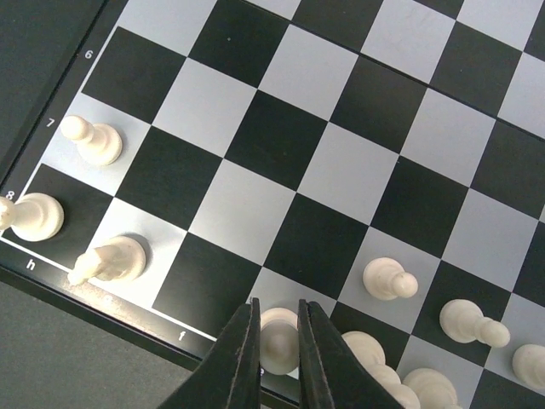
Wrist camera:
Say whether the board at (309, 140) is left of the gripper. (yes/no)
No.
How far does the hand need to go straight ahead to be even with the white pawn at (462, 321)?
Roughly 2.0 cm ahead of the tips.
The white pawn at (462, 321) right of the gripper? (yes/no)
Yes.
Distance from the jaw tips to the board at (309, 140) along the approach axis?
Something like 5.9 cm.
